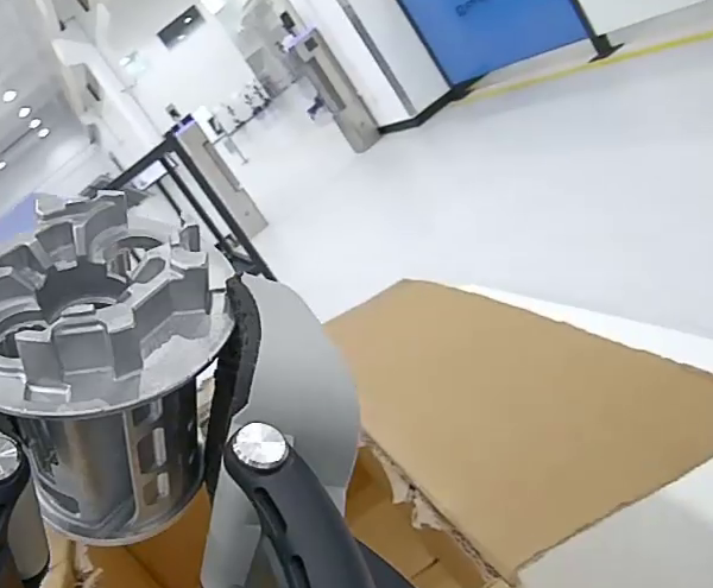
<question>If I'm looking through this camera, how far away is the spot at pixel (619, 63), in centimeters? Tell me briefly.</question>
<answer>Measured from the camera, the spot at pixel (619, 63) is 339.0 cm away.</answer>
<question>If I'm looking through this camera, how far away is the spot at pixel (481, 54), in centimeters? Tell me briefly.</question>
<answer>Measured from the camera, the spot at pixel (481, 54) is 434.4 cm away.</answer>
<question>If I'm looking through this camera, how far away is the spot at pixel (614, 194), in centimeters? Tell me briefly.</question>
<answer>Measured from the camera, the spot at pixel (614, 194) is 230.2 cm away.</answer>
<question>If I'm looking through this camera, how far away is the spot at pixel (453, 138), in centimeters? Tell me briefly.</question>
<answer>Measured from the camera, the spot at pixel (453, 138) is 396.5 cm away.</answer>
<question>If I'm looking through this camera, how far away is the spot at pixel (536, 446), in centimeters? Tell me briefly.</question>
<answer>Measured from the camera, the spot at pixel (536, 446) is 27.9 cm away.</answer>
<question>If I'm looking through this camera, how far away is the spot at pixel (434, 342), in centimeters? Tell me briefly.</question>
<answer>Measured from the camera, the spot at pixel (434, 342) is 39.5 cm away.</answer>
